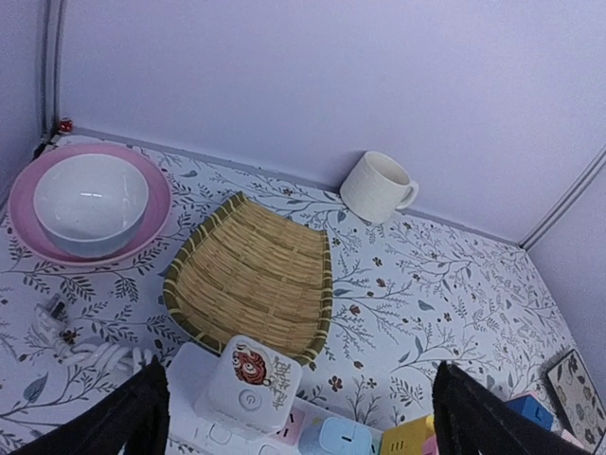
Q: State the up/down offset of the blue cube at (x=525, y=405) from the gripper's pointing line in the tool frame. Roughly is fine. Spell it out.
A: down: twenty centimetres
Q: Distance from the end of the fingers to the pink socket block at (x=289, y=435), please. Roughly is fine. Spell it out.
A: eighteen centimetres
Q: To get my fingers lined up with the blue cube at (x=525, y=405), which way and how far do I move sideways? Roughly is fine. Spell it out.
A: right: twenty-four centimetres
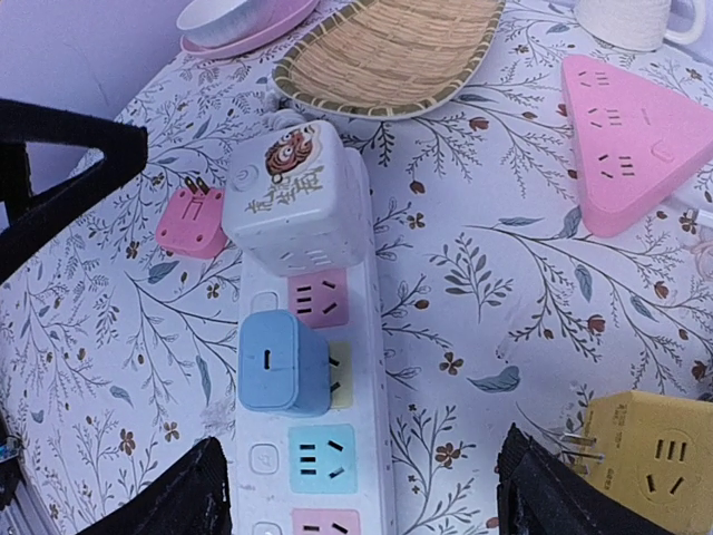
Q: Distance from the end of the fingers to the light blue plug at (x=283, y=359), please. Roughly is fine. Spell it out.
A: six centimetres
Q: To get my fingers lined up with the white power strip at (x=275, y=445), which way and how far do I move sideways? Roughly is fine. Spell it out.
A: left: four centimetres
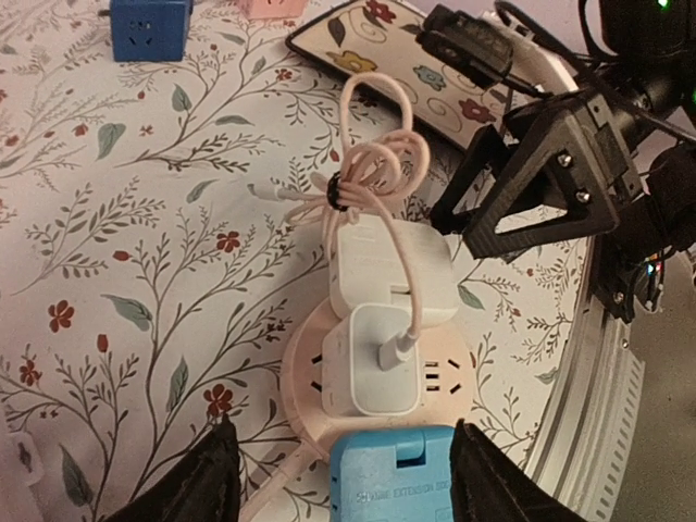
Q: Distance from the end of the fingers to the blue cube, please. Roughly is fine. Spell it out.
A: twenty-nine centimetres
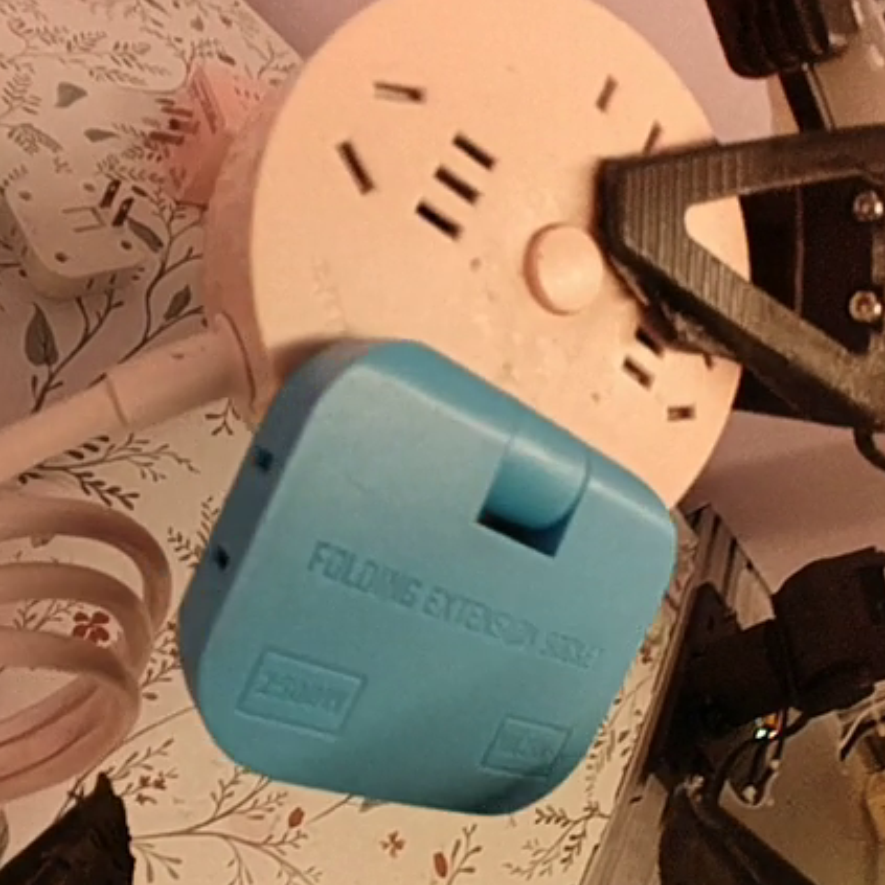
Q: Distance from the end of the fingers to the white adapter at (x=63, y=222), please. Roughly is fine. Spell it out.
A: twenty-nine centimetres
